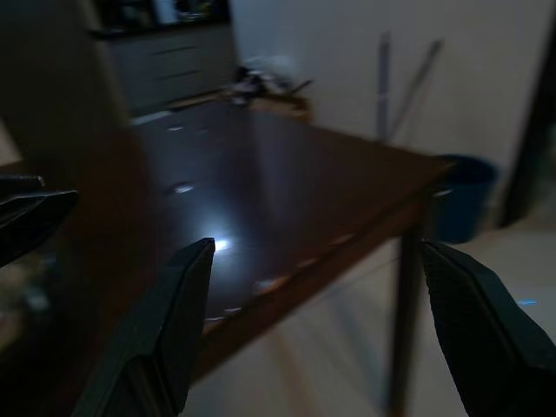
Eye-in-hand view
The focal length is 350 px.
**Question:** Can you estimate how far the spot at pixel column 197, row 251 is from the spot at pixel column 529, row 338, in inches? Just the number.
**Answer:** 3.1

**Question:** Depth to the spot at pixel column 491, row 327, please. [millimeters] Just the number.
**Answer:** 75

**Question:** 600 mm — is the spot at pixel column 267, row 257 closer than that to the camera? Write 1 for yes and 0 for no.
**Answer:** 1

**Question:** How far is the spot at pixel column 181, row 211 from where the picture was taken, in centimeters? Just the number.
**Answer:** 43.5

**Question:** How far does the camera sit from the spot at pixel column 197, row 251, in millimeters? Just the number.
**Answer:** 97

